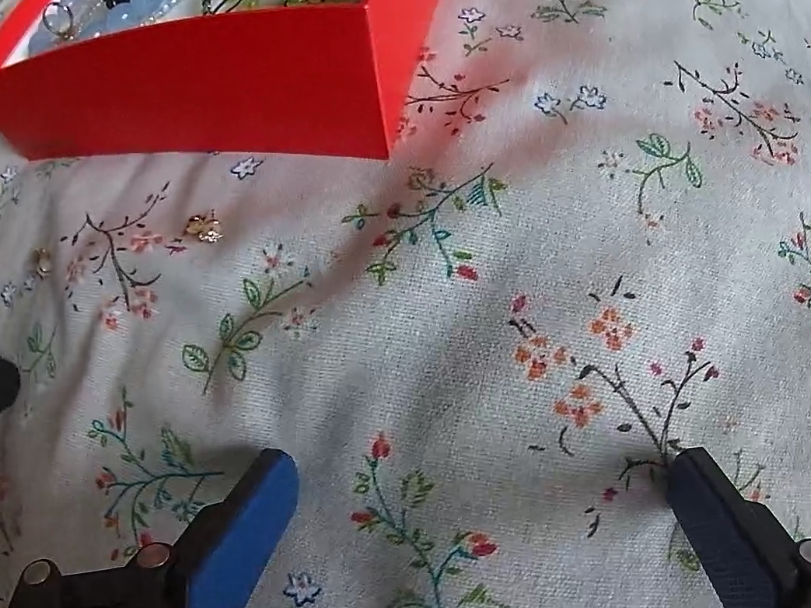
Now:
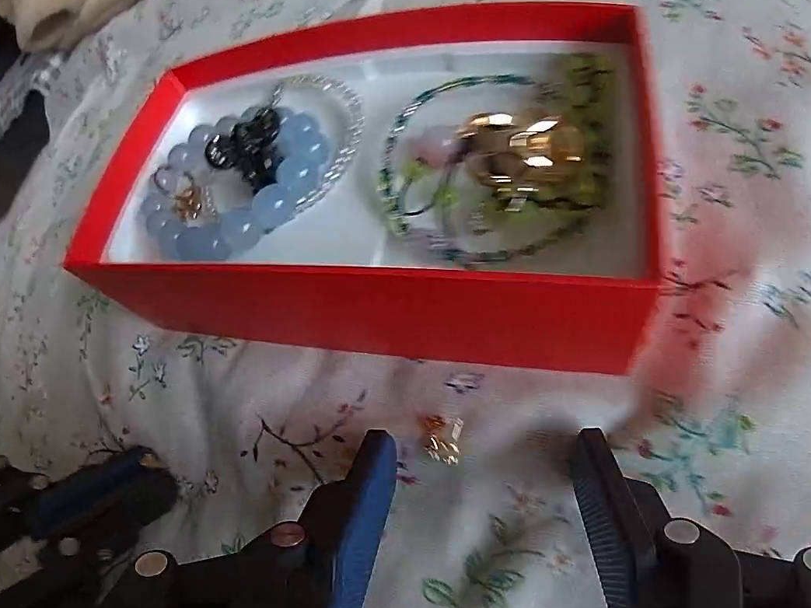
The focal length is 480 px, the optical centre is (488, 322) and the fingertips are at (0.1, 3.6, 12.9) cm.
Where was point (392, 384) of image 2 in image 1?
[190, 175]
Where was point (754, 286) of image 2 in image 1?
[526, 91]
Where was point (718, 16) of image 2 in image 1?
out of view
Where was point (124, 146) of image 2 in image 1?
out of view
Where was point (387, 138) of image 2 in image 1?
out of view
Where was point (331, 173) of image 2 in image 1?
[173, 0]
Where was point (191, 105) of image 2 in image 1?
out of view
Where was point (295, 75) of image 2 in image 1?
out of view
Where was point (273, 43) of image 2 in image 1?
out of view
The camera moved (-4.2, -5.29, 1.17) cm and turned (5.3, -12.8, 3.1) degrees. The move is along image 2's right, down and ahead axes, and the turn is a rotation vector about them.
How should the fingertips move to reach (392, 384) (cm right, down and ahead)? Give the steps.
Match in image 1: (190, 175)
Lens distortion: too large to triangulate
Depth ≈ 14.6 cm
Right of the camera = (x - centre x) × depth / focal length = (392 - 488) × 14.6 / 480 = -2.9 cm
Down from the camera = (y - centre y) × depth / focal length = (384 - 322) × 14.6 / 480 = 1.9 cm
From the fingertips = (right, down, depth) - fingertips = (-2.9, 1.9, 14.6) - (0.1, 3.6, 12.9) = (-3.0, -1.7, 1.7) cm
Between the fingers? no
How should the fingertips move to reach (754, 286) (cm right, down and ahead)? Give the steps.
Match in image 1: (526, 91)
Lens distortion: too large to triangulate
Depth ≈ 13.5 cm
Right of the camera ≈ 8.4 cm
Down from the camera ≈ -1.1 cm
From the fingertips = (right, down, depth) - fingertips = (8.4, -1.1, 13.5) - (0.1, 3.6, 12.9) = (8.3, -4.7, 0.6) cm
Between the fingers? no
